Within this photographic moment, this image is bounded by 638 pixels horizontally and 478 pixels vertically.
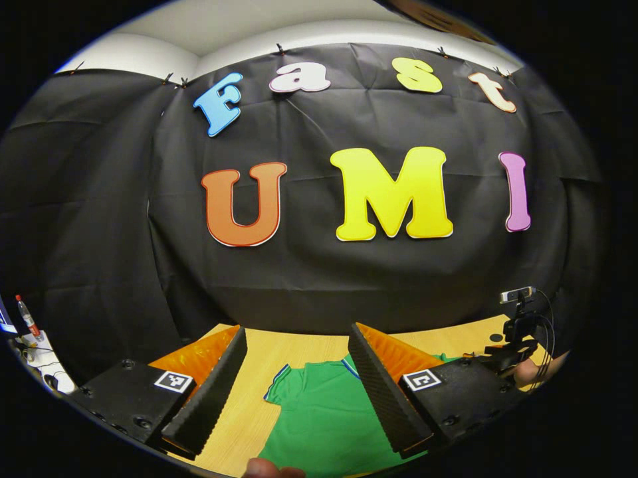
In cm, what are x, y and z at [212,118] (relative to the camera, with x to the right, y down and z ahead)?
(-40.8, -54.9, 63.4)

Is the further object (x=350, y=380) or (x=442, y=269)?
(x=442, y=269)

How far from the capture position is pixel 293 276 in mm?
621

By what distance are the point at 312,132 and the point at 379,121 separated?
216 millimetres

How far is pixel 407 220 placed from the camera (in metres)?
0.562

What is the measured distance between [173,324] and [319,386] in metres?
0.660

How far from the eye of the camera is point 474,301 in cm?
53.7

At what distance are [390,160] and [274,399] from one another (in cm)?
73.9

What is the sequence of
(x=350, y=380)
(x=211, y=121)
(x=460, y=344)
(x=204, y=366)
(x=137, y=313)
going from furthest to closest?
(x=211, y=121)
(x=137, y=313)
(x=460, y=344)
(x=350, y=380)
(x=204, y=366)

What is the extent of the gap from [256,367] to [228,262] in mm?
383

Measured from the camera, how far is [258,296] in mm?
640

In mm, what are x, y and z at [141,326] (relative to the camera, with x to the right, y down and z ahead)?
(-659, 380, 522)

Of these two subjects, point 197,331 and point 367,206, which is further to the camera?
point 197,331

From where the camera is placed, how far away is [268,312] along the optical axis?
0.644 m

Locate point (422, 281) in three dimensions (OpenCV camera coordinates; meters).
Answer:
(0.306, 0.140, 0.561)

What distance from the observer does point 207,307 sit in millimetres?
680

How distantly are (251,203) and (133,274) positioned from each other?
53.9 centimetres

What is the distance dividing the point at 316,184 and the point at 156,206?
60.9 centimetres

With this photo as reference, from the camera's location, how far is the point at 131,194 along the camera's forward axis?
54.9cm

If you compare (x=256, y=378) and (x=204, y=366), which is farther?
(x=256, y=378)

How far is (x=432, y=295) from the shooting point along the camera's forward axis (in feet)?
1.838

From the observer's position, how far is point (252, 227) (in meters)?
0.629

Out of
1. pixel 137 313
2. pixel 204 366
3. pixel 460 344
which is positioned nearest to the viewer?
pixel 204 366
